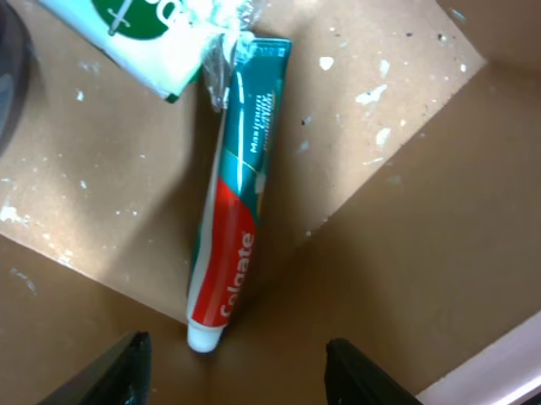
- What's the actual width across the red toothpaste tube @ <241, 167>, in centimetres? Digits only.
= 2.0
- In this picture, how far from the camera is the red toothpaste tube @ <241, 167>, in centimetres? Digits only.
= 13.9
